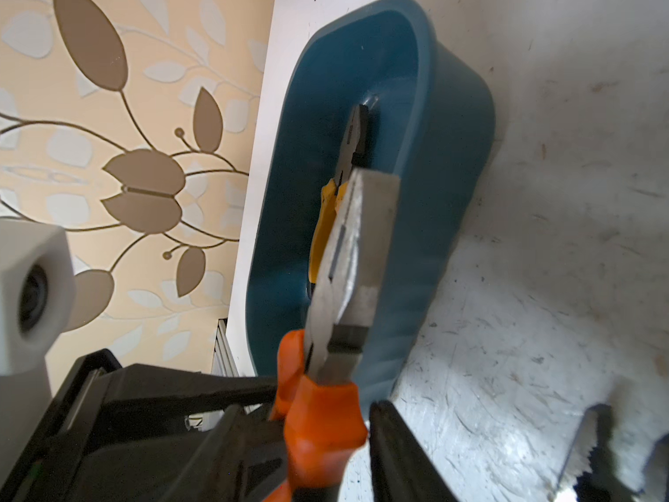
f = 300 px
### How far to go forward till I'm level with the yellow pliers @ 354,142? (Unit: inches)
7.1

### Gripper needs to face the yellow pliers @ 354,142. What's the shift across and up/down? (Unit: inches) Positive means right and down.
[1.5, -2.3]

